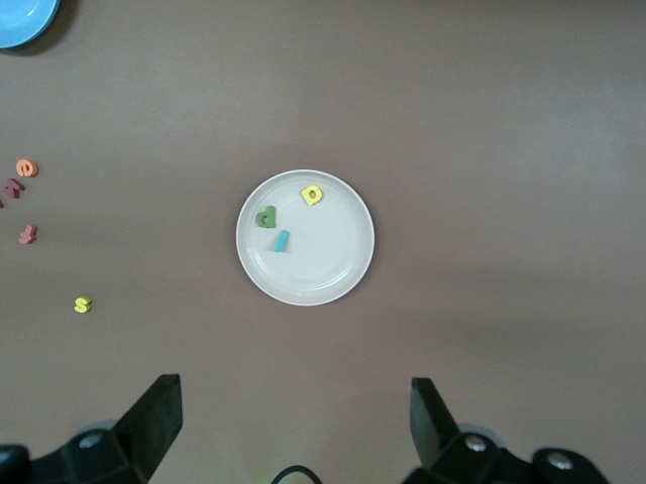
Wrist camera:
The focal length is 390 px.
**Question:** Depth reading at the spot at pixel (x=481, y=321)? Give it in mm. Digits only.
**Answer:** 594

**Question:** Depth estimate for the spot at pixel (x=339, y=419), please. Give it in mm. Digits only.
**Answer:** 642

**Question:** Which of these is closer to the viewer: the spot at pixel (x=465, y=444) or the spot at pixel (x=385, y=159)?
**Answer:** spot at pixel (x=465, y=444)

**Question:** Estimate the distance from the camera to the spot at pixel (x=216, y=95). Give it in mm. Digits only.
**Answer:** 554

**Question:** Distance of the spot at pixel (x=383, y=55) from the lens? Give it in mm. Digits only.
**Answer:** 531

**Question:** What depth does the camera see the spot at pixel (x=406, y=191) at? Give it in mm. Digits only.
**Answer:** 564

